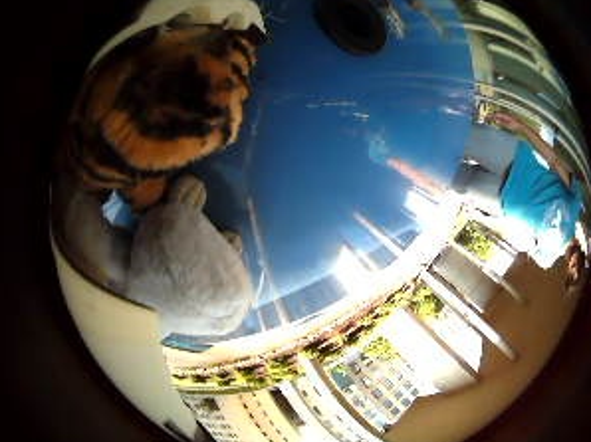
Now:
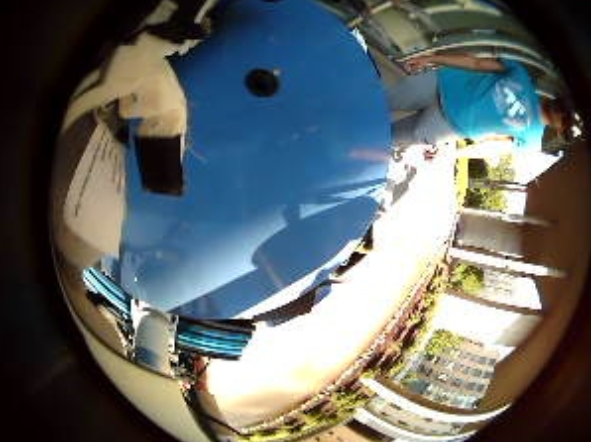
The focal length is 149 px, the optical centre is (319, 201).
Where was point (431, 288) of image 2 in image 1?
[391, 300]
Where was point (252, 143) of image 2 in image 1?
[277, 161]
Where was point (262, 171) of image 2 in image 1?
[282, 224]
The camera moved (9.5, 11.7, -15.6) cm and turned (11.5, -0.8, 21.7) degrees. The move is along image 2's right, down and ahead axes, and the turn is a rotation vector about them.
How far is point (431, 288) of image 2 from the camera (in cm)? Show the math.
Same point in image 1: (391, 300)
Lens distortion: too large to triangulate
Depth ≈ 388.6 cm
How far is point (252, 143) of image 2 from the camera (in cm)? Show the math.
Same point in image 1: (277, 161)
Lens distortion: too large to triangulate
Depth ≈ 26.2 cm
